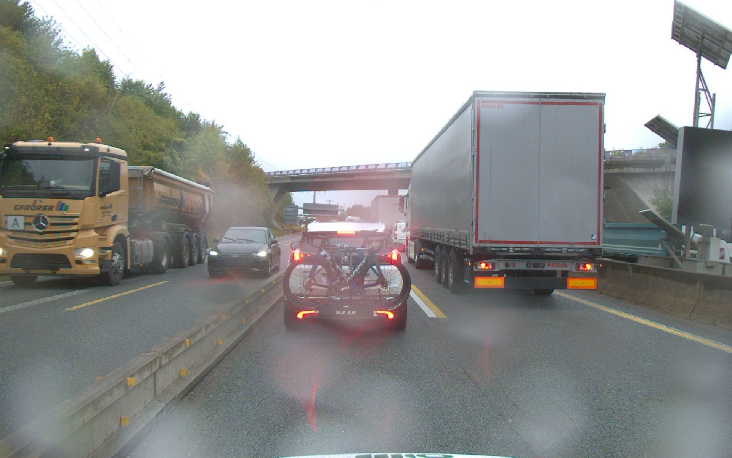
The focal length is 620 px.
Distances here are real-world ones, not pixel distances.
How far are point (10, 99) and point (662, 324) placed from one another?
28443 mm

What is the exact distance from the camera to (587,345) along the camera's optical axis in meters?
8.23

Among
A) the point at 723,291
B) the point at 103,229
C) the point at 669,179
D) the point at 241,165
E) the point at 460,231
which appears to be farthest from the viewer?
the point at 241,165

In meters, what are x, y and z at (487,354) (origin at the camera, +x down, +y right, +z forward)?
(1.49, 1.40, 7.47)

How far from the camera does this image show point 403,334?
8.38 m

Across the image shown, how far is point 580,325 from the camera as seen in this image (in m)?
9.91

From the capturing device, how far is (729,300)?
10.3 meters

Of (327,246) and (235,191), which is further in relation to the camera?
(235,191)

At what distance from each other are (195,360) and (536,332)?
206 inches

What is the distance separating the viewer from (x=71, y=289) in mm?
14544

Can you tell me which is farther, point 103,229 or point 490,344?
point 103,229

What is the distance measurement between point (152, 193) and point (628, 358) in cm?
1498

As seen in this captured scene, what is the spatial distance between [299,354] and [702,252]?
10478mm

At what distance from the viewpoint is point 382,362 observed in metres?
7.73

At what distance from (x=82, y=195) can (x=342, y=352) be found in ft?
32.9

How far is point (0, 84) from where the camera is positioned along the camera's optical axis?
27.5 metres

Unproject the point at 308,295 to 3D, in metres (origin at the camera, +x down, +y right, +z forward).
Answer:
(0.85, -0.80, 7.76)

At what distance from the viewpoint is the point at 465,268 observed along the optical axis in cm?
1170

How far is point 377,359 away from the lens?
7700 millimetres

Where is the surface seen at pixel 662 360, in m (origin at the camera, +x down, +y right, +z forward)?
(1.52, 3.43, 7.27)

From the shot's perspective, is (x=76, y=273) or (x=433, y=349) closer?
(x=433, y=349)

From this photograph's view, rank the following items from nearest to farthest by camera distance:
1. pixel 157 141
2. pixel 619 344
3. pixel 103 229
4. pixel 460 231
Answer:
pixel 619 344 < pixel 460 231 < pixel 103 229 < pixel 157 141

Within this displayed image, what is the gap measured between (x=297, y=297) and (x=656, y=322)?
625 centimetres
